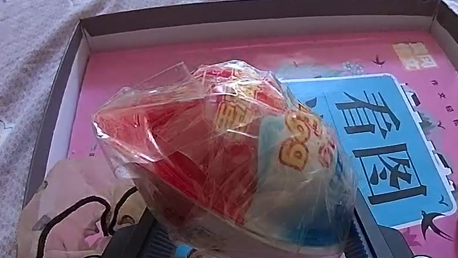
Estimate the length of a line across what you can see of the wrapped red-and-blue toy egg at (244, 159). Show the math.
Actual size ≈ 4.8 cm
Endpoints: (165, 227), (307, 107)
Apparent size = √((307 - 165)² + (227 - 107)²) = 186 px
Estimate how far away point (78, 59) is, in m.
0.235
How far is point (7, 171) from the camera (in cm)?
18.4
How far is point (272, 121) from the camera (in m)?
0.084
